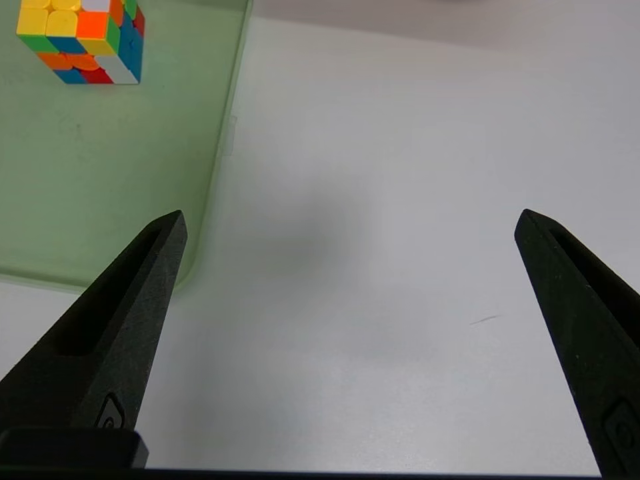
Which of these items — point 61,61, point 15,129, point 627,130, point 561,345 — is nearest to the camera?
point 561,345

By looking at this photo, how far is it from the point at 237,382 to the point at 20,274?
165mm

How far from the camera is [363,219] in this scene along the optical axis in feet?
1.007

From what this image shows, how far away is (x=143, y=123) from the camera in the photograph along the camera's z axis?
312mm

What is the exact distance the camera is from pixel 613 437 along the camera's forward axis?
7.7cm

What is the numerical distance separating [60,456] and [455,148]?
0.313 meters

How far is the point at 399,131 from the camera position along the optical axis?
0.321 m

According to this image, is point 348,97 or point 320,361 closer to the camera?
point 320,361

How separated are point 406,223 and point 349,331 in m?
0.086

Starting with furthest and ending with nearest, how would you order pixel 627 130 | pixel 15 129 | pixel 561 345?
pixel 627 130 > pixel 15 129 > pixel 561 345

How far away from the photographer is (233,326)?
11.37 inches

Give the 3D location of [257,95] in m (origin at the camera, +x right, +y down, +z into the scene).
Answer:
(-0.047, -0.108, 0.322)

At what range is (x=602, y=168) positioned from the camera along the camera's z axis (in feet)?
1.059

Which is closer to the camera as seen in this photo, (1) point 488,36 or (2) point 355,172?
(2) point 355,172

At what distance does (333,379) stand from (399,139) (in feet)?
0.578

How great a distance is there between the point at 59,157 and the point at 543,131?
1.167ft

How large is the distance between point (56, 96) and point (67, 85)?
1.1 cm

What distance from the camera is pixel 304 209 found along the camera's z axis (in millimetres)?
307

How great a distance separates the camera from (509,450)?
28.0 centimetres

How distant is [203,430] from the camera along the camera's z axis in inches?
10.83

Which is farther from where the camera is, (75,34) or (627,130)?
(627,130)

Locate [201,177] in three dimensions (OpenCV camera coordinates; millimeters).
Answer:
(-85, -44, 307)

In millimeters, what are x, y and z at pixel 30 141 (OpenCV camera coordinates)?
(-209, -71, 306)
